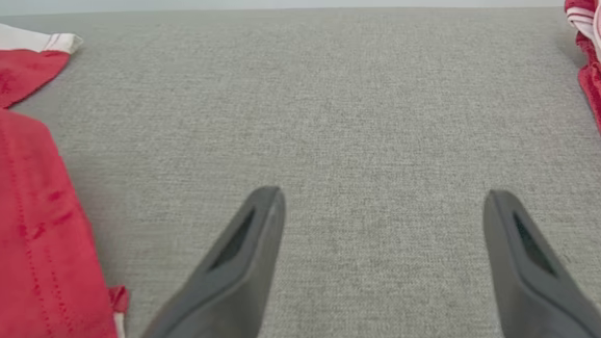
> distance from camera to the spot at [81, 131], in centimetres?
It's roughly 27.0 cm from the lens.
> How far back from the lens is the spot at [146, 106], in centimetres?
The camera is 28.0 cm from the spot at [146, 106].
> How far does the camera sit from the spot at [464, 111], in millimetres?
The depth is 252 mm.
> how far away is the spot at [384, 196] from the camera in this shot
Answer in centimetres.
About 21.3 cm.
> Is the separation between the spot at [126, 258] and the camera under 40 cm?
Yes.
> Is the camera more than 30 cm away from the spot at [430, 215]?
No.
